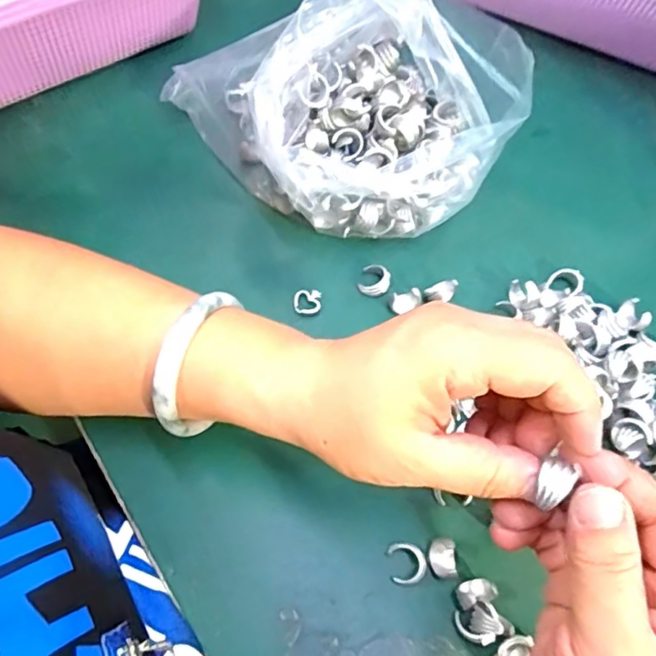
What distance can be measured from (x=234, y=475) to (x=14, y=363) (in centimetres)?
12.3

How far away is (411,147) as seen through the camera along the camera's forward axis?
0.359 meters

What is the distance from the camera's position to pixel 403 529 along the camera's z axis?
29.5cm

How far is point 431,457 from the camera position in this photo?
8.23 inches

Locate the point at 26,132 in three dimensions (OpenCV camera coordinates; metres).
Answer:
(-0.206, -0.132, 0.386)

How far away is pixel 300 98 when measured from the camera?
345mm

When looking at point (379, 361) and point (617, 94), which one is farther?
point (617, 94)

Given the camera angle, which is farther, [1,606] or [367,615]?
[367,615]

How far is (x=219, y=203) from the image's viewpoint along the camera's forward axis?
1.235 ft

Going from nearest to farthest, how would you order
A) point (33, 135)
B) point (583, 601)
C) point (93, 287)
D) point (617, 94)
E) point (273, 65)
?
point (583, 601) → point (93, 287) → point (273, 65) → point (33, 135) → point (617, 94)

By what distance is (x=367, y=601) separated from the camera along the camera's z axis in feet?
0.920

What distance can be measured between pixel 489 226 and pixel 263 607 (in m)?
0.264

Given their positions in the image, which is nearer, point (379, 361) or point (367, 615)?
point (379, 361)

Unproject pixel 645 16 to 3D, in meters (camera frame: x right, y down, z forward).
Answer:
(0.219, -0.215, 0.418)

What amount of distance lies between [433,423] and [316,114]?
0.224 metres

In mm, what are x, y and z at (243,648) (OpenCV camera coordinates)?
(-40, 150, 264)

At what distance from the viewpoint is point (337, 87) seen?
0.363 metres

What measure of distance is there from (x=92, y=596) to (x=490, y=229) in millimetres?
307

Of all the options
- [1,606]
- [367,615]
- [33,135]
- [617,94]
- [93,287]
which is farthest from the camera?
[617,94]

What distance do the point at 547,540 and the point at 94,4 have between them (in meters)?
0.379

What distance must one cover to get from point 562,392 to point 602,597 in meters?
0.066

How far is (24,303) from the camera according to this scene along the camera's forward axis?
24.6cm

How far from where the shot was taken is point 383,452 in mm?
211
